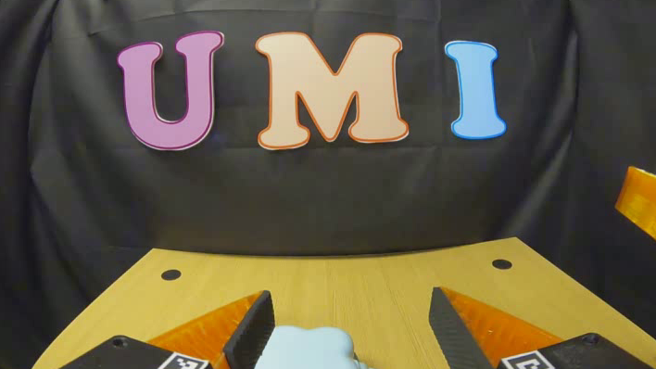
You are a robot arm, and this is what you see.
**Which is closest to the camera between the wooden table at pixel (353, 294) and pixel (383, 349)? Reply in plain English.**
Out of the wooden table at pixel (353, 294) and pixel (383, 349), closest to the camera is pixel (383, 349).

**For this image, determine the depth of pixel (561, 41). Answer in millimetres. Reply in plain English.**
In this image, the depth of pixel (561, 41) is roughly 562 mm.

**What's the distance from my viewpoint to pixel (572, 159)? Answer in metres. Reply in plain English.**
The estimated depth of pixel (572, 159) from the camera is 0.661 m.

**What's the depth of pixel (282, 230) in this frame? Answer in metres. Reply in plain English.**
Pixel (282, 230) lies at roughly 0.699 m from the camera.

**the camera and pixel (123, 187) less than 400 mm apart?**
No

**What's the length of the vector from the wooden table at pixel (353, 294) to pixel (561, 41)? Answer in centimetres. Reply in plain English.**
Measured point to point, the wooden table at pixel (353, 294) and pixel (561, 41) are 95.7 cm apart.

